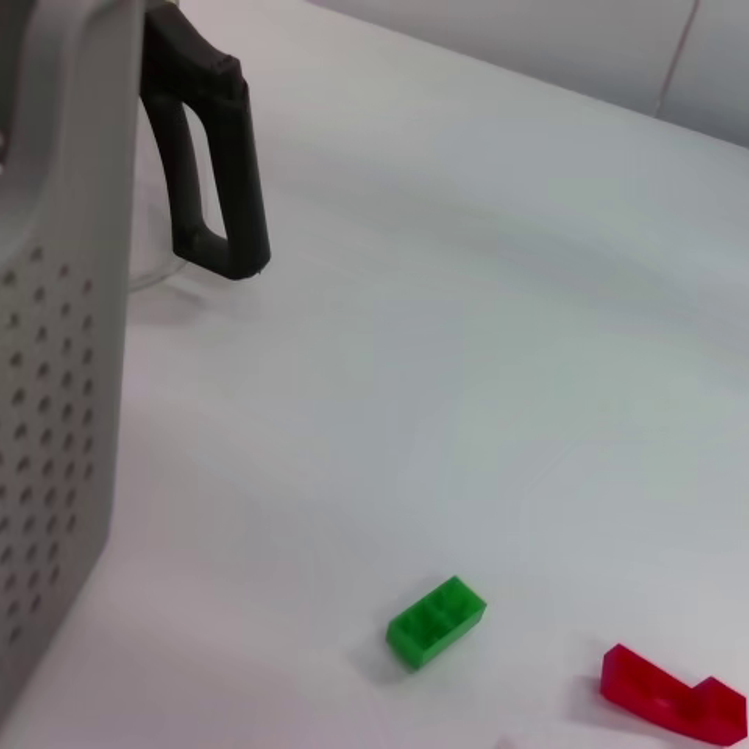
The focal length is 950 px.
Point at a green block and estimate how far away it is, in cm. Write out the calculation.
Location: (437, 620)
Edges: (395, 652), (472, 592)
Span in the image = sqrt((472 - 395)**2 + (652 - 592)**2) = 98 px
Actual span ~ 3.3 cm
Depth = focal length * actual span / span in the image = 950 * 3.3 / 98 = 32.0 cm
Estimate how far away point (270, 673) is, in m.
0.296
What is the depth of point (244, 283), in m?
0.444
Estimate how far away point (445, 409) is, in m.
0.410
